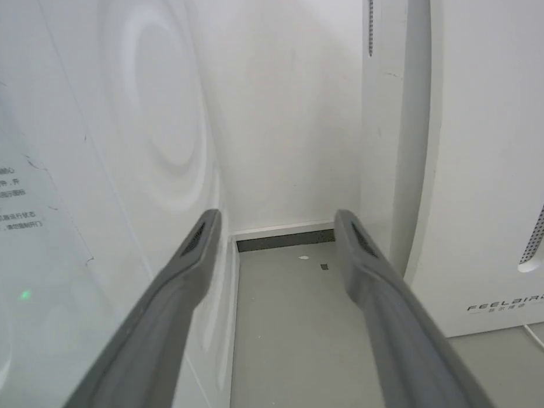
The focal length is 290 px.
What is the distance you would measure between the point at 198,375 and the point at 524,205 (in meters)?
0.463

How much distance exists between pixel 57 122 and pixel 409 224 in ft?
1.398

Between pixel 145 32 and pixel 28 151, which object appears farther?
pixel 145 32

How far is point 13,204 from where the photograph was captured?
156 mm

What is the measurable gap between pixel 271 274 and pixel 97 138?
0.593 m

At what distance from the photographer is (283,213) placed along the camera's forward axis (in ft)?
2.532

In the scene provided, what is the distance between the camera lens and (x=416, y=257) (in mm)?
407

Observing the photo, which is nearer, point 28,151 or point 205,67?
point 28,151

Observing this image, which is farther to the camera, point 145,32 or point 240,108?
point 240,108

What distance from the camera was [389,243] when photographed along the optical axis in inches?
18.02

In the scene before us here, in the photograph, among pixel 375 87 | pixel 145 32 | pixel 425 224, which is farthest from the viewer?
pixel 375 87

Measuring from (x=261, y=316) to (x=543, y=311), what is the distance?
529 mm

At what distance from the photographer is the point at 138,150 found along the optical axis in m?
0.264

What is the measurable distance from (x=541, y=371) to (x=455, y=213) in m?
0.363

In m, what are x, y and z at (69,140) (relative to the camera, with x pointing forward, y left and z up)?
(0.170, 0.122, 0.038)

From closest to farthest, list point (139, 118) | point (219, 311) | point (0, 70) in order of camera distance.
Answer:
point (0, 70) < point (139, 118) < point (219, 311)

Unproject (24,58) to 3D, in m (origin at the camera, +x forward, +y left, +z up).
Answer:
(0.141, 0.126, 0.075)

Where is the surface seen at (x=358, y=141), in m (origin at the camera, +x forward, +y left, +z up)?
(0.682, -0.205, 0.148)

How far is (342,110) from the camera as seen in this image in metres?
0.648

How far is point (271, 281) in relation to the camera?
716 millimetres

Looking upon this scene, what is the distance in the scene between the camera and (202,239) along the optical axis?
0.094m

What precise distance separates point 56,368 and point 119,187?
16.3 centimetres

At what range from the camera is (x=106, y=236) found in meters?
0.197
